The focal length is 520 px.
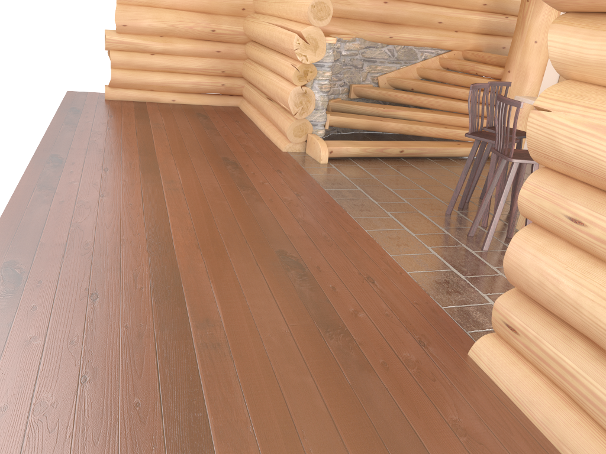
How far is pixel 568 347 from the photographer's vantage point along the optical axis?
8.54ft

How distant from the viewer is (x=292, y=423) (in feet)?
8.22

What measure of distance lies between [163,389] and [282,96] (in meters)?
5.10

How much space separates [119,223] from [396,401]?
2785mm

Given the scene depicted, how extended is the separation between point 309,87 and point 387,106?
5.39ft

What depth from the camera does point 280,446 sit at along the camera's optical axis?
2.36 meters

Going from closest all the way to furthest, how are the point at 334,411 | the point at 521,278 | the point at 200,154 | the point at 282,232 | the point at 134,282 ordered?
the point at 334,411 < the point at 521,278 < the point at 134,282 < the point at 282,232 < the point at 200,154

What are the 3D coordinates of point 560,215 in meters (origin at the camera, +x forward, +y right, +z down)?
(2.59, 1.27, -0.06)

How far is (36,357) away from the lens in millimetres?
2747

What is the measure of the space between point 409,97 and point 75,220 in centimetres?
547

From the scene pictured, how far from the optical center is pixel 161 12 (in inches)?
344

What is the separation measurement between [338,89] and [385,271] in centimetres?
476

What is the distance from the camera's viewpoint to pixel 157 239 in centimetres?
420

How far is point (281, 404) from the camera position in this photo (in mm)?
2619

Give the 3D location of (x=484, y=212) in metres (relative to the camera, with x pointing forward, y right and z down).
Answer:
(5.22, 1.80, -0.14)

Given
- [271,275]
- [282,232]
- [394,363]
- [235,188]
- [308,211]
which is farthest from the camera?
[235,188]

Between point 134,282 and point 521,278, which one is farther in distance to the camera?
point 134,282

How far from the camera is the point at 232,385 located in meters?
2.71

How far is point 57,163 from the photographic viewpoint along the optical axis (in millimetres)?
5663

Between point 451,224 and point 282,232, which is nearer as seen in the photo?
point 282,232

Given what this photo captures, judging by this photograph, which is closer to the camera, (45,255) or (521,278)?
(521,278)

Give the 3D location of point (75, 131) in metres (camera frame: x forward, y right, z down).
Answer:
(6.94, -3.01, -1.26)

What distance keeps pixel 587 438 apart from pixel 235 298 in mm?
2124
